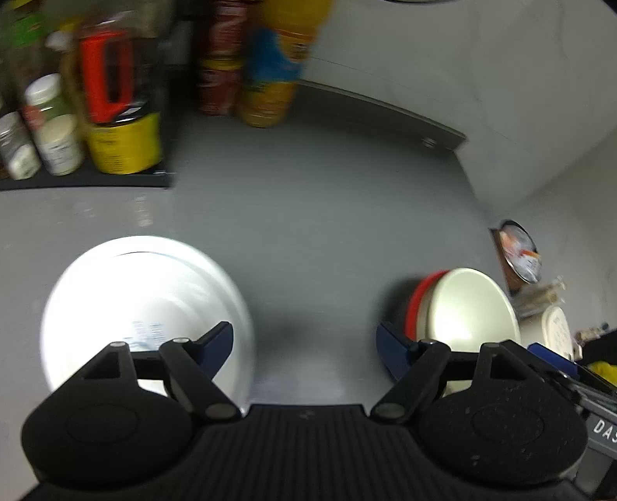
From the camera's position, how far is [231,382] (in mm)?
226

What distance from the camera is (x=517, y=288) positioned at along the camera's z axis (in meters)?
0.728

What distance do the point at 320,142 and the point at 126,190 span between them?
0.287 m

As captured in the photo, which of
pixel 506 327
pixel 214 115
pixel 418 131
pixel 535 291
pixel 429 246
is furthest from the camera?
pixel 535 291

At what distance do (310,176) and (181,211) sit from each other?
178 millimetres

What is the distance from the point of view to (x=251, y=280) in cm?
30.1

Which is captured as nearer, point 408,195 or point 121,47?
point 121,47

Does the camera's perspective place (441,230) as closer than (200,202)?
No

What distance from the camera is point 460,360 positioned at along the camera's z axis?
88mm

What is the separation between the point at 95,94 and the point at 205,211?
0.596 feet

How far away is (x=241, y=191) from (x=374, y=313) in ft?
0.716

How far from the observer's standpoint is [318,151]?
16.32 inches

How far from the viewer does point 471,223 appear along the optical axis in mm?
484

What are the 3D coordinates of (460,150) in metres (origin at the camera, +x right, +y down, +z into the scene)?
(0.367, -0.244, 0.601)

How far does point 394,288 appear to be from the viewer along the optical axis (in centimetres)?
35.9

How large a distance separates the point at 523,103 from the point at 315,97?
469mm

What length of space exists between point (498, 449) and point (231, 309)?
0.239 meters

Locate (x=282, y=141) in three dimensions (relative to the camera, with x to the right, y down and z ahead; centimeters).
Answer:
(-3.8, -15.9, 40.0)

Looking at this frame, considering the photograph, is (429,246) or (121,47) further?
(429,246)

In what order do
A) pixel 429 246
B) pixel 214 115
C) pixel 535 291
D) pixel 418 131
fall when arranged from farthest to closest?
pixel 535 291 → pixel 418 131 → pixel 429 246 → pixel 214 115

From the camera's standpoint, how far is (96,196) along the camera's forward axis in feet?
0.891

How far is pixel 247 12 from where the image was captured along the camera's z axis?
0.253 m

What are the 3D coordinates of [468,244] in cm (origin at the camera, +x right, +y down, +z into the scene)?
(28.2, -1.1, 45.5)
